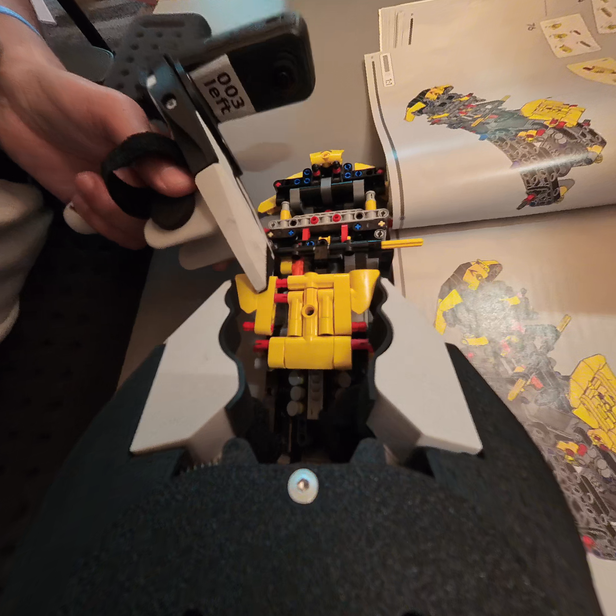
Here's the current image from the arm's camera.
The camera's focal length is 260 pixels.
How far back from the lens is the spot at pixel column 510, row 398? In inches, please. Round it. Close to 6in.
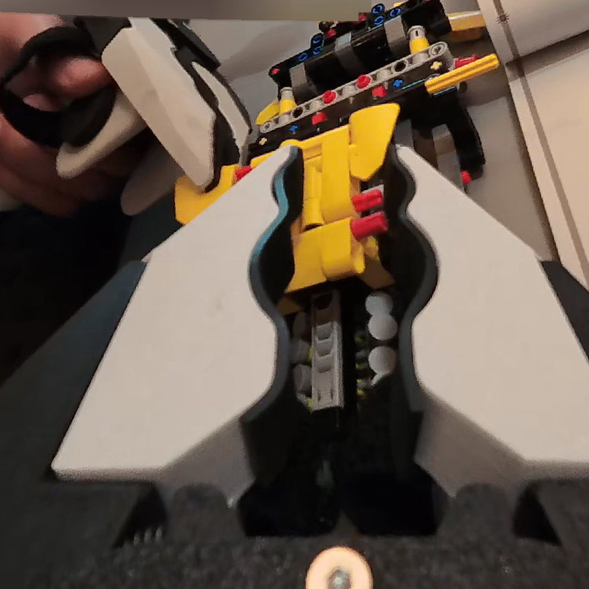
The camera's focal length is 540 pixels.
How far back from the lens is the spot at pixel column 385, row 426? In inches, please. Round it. Close to 5in.
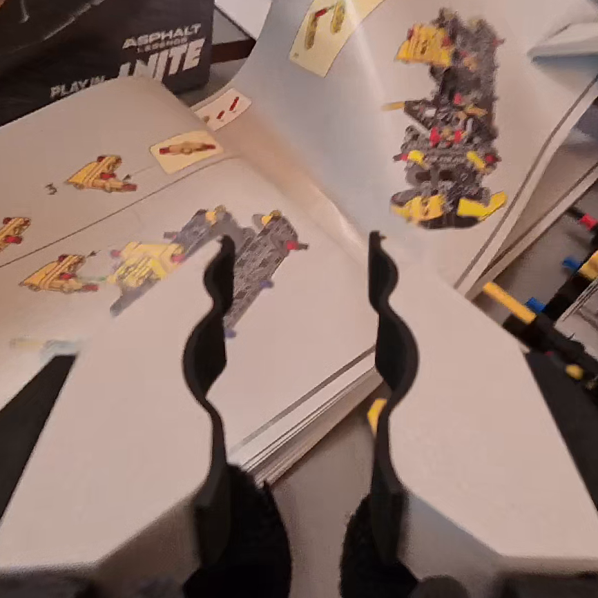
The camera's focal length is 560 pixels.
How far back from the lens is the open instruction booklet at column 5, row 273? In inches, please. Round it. Close to 9in.
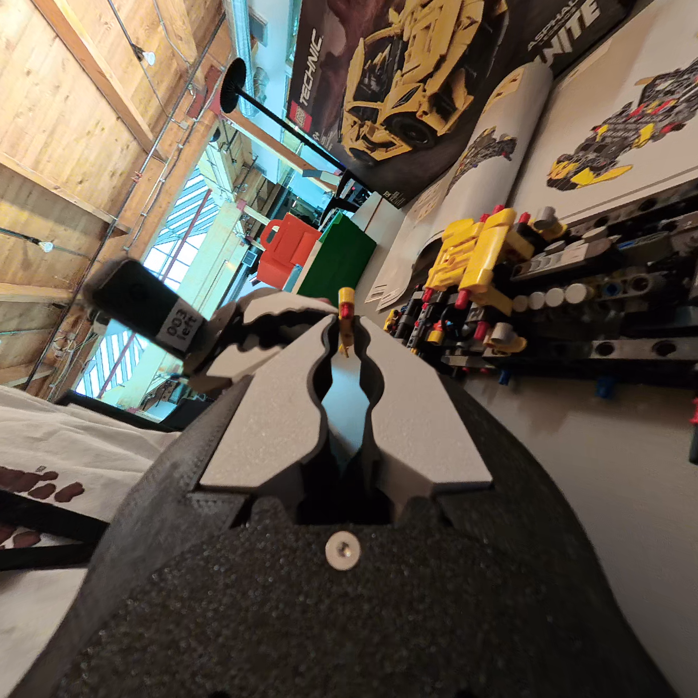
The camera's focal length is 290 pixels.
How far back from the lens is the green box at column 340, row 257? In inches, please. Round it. Close to 23in.
